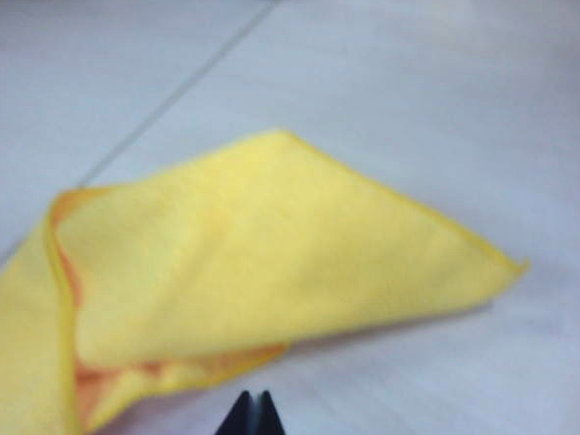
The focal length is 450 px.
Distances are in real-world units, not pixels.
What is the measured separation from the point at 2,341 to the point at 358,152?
0.228 metres

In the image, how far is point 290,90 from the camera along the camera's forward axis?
35.6 centimetres

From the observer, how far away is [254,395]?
0.692ft

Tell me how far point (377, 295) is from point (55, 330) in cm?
14.8

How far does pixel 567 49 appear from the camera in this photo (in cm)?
35.0

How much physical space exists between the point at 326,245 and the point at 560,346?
0.122 metres

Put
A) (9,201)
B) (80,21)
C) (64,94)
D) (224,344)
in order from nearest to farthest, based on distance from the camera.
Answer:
(224,344) < (9,201) < (64,94) < (80,21)

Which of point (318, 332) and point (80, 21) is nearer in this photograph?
point (318, 332)

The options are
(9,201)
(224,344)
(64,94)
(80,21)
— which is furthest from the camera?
(80,21)

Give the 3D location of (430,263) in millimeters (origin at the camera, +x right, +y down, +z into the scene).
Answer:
(64, 21, 201)

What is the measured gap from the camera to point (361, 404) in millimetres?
203

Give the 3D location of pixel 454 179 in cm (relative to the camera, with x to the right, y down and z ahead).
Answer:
(10.3, -2.4, 28.0)

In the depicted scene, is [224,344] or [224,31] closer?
[224,344]

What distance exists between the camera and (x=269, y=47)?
0.397 metres

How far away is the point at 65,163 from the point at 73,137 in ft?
0.095

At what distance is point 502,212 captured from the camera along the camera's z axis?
26.1 centimetres

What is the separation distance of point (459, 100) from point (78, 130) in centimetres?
28.8

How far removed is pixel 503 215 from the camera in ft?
0.851

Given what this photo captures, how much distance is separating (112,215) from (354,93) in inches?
8.09

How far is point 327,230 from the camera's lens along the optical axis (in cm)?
20.0

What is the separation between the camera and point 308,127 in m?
0.325

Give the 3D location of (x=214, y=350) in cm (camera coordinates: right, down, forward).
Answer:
(-3.4, 5.9, 19.8)

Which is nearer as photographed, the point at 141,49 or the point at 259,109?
the point at 259,109
